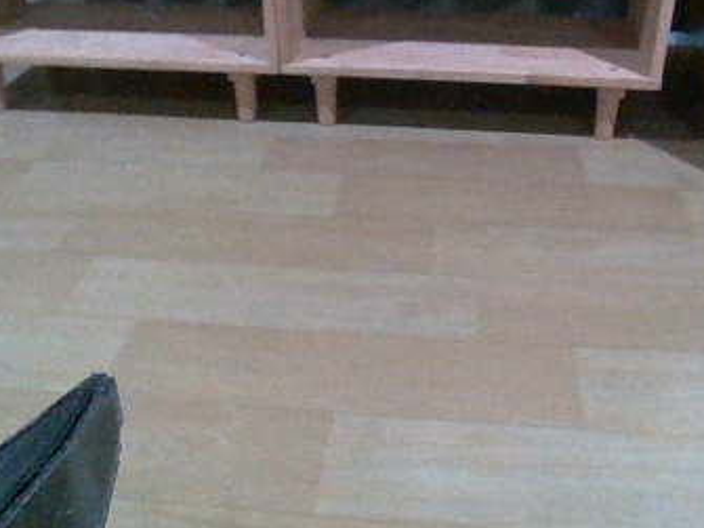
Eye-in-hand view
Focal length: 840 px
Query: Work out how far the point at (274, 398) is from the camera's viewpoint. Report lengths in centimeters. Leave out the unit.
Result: 85.9
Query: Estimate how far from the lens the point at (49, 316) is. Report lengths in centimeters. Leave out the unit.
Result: 97.4
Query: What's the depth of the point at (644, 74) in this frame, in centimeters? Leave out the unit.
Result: 128.4
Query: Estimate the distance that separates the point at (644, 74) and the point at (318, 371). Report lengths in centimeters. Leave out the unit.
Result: 75.3
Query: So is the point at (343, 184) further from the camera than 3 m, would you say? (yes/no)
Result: no
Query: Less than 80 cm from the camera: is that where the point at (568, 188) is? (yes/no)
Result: no
